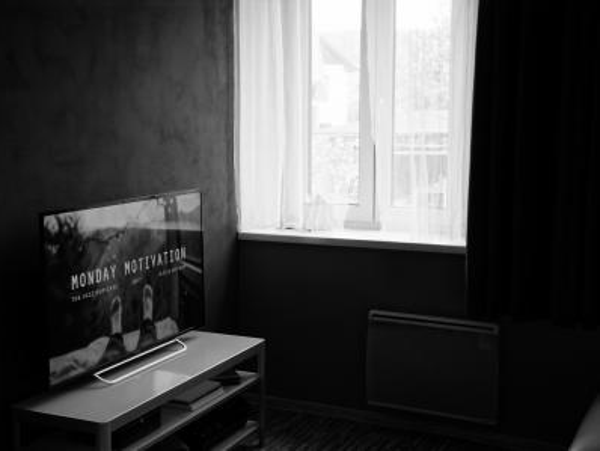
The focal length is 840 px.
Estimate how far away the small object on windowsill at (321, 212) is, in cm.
426.6
